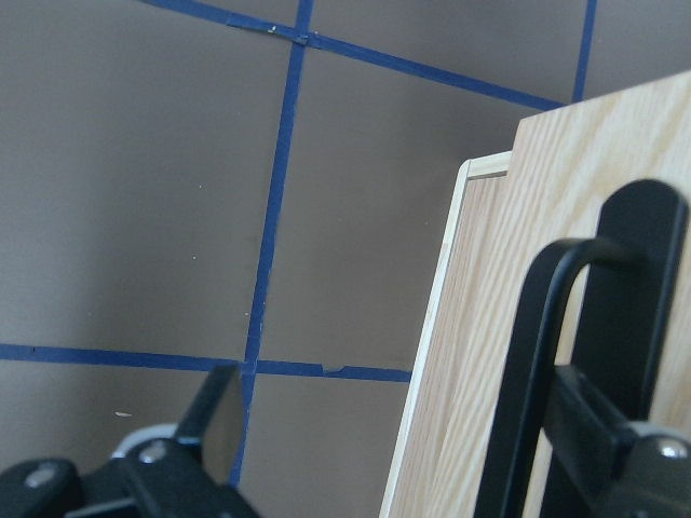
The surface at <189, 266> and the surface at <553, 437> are 10.7 inches apart.
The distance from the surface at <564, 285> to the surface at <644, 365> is 1.4 inches.
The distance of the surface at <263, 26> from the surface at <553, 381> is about 12.1 inches.
